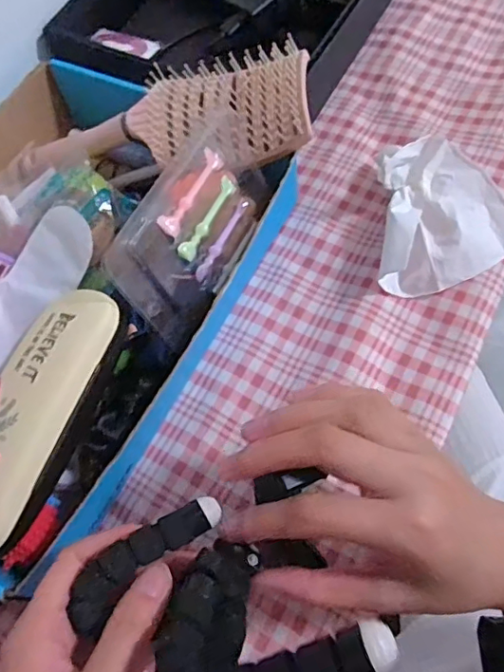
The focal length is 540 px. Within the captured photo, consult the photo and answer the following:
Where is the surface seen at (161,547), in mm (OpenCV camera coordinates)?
(-40, 94, 236)

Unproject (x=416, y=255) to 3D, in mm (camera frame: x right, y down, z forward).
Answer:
(111, -54, 370)

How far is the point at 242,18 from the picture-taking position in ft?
1.458

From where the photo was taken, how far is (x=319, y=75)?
1.580 ft

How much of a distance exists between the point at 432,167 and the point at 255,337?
17.2 cm

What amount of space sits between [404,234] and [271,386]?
0.431ft

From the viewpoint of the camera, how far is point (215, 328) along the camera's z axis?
1.261 ft

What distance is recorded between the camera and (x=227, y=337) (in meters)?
0.380

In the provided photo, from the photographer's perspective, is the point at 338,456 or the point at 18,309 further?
the point at 18,309

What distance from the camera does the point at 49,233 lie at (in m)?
0.337

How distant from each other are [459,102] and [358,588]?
0.396 metres

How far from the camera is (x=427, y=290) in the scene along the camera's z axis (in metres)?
0.370

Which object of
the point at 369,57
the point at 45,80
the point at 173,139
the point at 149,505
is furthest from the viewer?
the point at 369,57

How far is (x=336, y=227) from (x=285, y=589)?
0.875 ft

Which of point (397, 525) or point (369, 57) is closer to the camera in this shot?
point (397, 525)

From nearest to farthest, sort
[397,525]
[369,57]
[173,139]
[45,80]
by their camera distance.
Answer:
[397,525] < [173,139] < [45,80] < [369,57]

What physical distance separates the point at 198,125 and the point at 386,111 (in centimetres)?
17.3

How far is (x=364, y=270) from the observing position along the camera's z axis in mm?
391

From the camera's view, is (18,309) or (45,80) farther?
(45,80)

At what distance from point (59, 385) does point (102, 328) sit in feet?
0.128

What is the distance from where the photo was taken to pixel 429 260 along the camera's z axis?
364 mm

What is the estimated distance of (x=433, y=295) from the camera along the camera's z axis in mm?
376

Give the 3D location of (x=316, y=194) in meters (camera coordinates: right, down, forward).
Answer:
(0.050, -0.109, 0.427)
